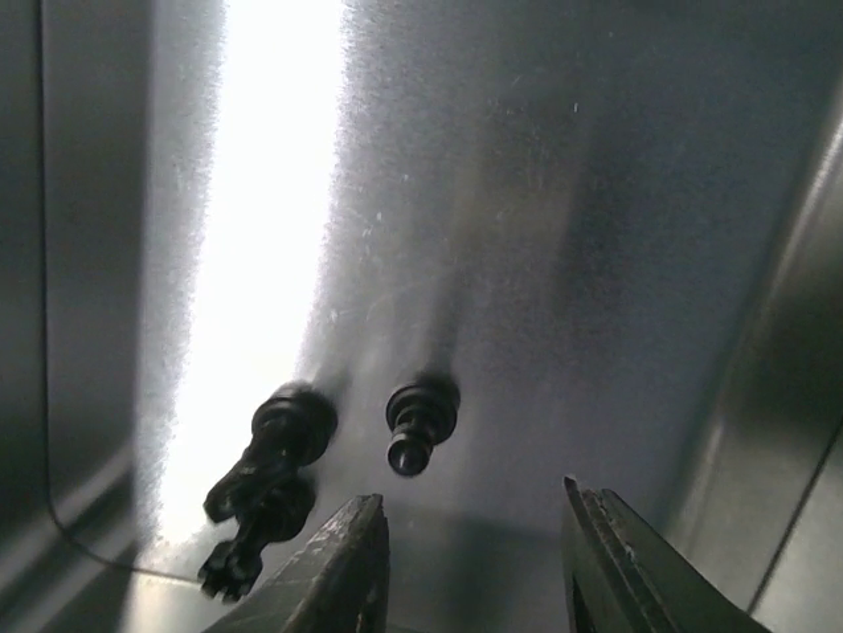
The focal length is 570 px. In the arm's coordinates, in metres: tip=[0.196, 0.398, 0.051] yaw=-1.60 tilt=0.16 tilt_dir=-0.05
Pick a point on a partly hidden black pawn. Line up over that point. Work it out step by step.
Partly hidden black pawn: at (421, 411)
Spot straight below the gripper: (489, 427)
Offset right in the image ~ -0.014 m
Offset up in the image ~ 0.009 m
Image right, in the arm's axes = (cos(yaw), sin(yaw)) = (cos(-1.60), sin(-1.60)) = (-0.029, -1.000)
Image up, in the arm's axes = (-sin(yaw), cos(yaw)) = (1.000, -0.029)
Move = offset right * image right + offset up * image up = -0.014 * (-0.029, -1.000) + 0.009 * (1.000, -0.029) = (0.009, 0.014) m
Target = tip + move = (0.196, 0.398) + (0.009, 0.014) = (0.205, 0.412) m
Length of the move = sqrt(0.009**2 + 0.014**2) = 0.017 m
Lined up already (within 0.02 m)? 0.017 < 0.02, so yes
